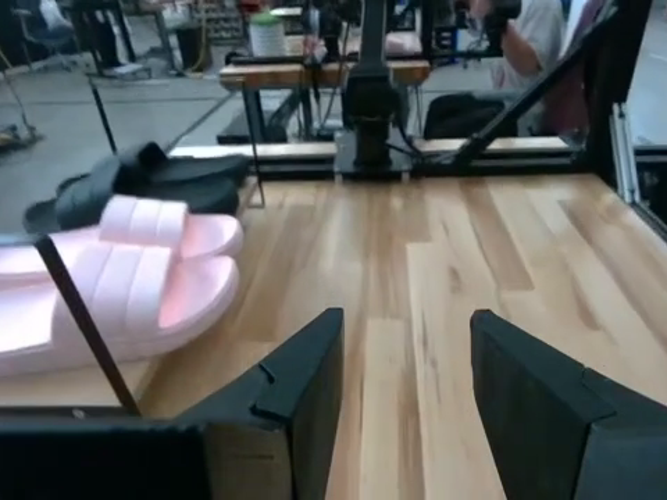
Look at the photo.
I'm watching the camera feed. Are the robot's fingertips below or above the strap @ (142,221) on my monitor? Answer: Below.
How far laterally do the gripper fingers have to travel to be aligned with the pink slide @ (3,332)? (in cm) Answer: 28.9 to the left
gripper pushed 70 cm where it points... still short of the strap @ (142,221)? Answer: No.
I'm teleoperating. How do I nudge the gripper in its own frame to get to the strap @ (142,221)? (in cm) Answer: 23.1 to the left; 6.1 down; 31.5 forward
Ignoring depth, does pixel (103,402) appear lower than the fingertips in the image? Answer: Yes.
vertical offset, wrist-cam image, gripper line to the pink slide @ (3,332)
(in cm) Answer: 11.5 down
